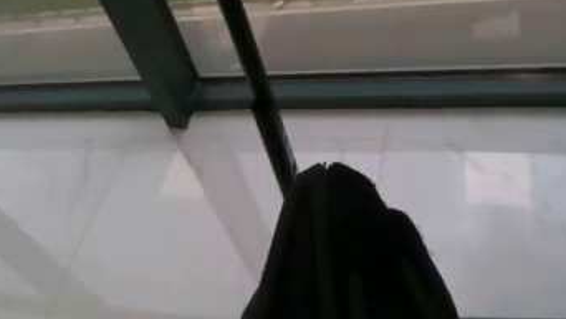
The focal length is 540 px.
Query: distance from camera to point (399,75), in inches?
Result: ~55.2 in.
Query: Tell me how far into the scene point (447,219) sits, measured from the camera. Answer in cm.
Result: ~118.9 cm.
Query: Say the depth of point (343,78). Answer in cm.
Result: ~143.5 cm.
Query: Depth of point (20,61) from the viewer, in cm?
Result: ~164.3 cm.
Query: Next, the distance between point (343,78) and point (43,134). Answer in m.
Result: ~0.902 m.
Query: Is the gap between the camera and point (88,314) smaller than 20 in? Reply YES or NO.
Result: NO.
